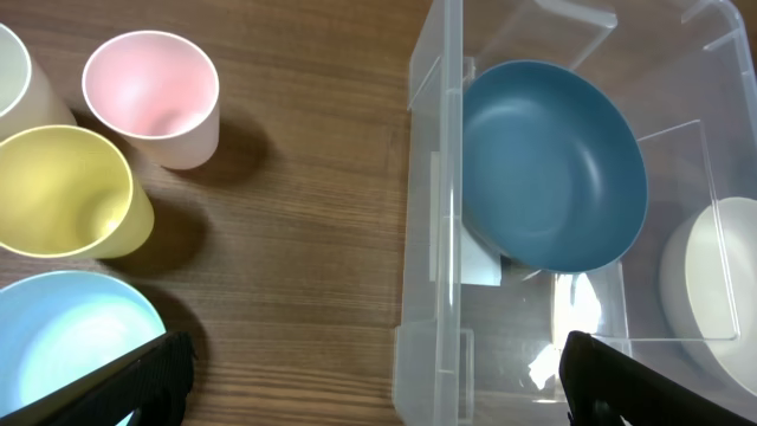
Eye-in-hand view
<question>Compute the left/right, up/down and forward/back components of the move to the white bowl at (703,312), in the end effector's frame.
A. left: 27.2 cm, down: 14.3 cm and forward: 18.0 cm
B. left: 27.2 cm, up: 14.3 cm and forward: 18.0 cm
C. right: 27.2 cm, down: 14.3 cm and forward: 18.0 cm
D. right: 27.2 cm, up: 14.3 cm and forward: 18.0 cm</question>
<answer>C. right: 27.2 cm, down: 14.3 cm and forward: 18.0 cm</answer>
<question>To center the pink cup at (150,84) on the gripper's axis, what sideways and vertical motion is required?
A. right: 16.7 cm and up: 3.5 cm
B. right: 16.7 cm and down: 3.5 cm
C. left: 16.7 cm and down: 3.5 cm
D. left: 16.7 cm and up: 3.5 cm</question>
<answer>D. left: 16.7 cm and up: 3.5 cm</answer>
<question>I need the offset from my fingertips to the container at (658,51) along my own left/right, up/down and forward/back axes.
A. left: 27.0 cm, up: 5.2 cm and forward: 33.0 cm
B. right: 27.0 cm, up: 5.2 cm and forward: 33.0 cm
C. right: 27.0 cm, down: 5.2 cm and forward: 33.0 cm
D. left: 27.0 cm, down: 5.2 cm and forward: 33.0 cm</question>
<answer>B. right: 27.0 cm, up: 5.2 cm and forward: 33.0 cm</answer>
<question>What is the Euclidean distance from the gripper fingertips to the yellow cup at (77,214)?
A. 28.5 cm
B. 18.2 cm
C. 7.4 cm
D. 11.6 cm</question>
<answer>A. 28.5 cm</answer>
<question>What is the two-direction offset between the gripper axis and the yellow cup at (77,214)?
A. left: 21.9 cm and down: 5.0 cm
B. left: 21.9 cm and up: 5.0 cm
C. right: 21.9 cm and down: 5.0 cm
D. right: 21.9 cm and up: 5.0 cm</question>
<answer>A. left: 21.9 cm and down: 5.0 cm</answer>
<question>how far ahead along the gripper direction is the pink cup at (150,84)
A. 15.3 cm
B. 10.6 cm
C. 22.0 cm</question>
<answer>C. 22.0 cm</answer>
